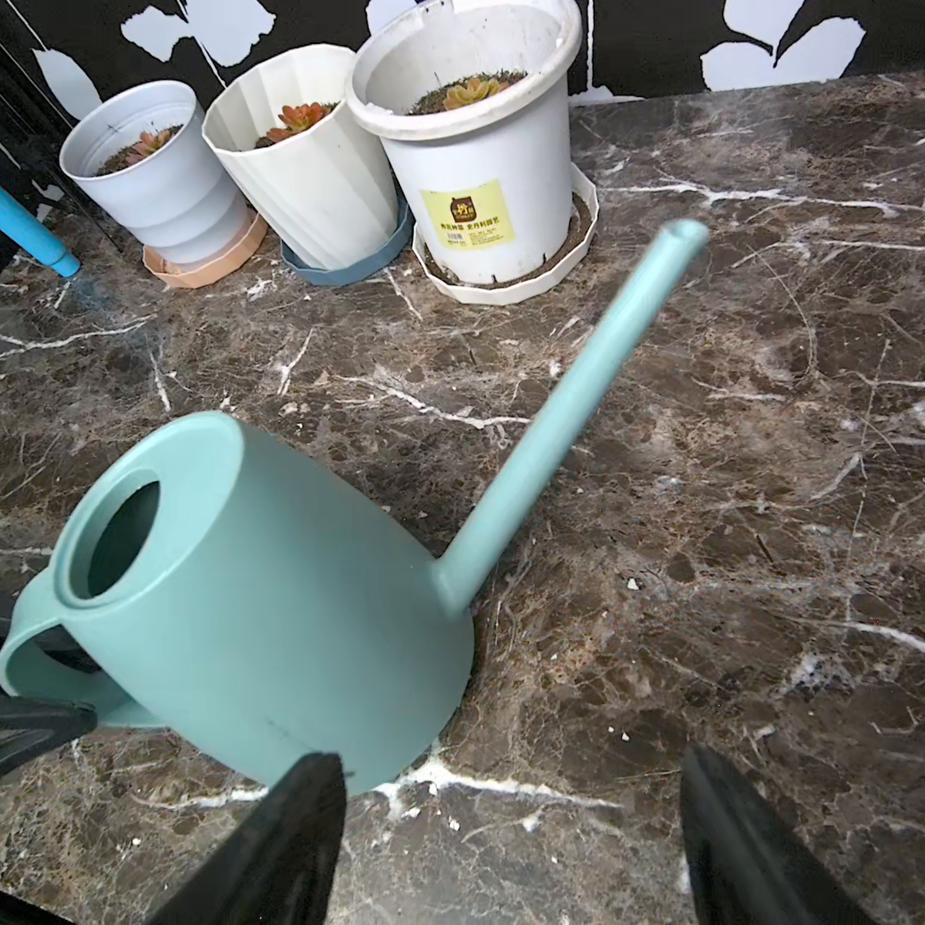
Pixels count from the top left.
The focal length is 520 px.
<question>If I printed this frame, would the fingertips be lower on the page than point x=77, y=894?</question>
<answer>No.</answer>
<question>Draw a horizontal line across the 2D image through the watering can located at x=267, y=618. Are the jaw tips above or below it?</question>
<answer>The jaw tips appear below the watering can located at x=267, y=618 in the 2D image.</answer>
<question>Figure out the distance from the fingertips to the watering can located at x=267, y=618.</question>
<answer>I estimate 5 in.</answer>
